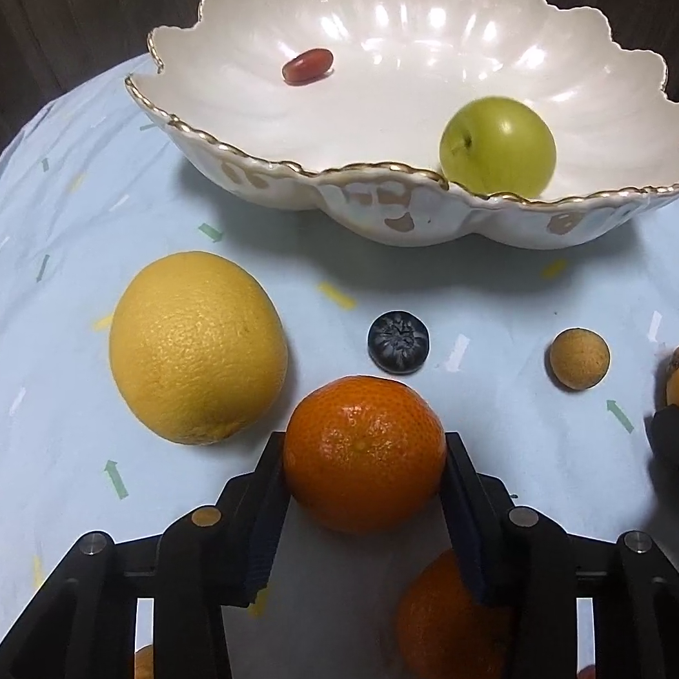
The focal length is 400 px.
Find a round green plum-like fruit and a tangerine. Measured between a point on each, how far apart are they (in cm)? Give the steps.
Round green plum-like fruit: pixel (496, 146), depth ≈ 12.5 cm
Tangerine: pixel (363, 449), depth ≈ 9.3 cm
Gap in the image plane ≈ 10.8 cm
Depth gap = 12.5 − 9.3 = 3.2 cm
Total distance = √(gap in the image plane² + depth gap²) = √(10.8² + 3.2²) = 11.3 cm
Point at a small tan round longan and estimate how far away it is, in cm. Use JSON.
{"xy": [578, 355], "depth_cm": 12.3}
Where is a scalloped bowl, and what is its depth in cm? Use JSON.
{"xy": [431, 38], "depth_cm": 22.1}
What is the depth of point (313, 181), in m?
0.095
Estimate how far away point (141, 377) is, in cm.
9.1
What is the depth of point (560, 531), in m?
0.066
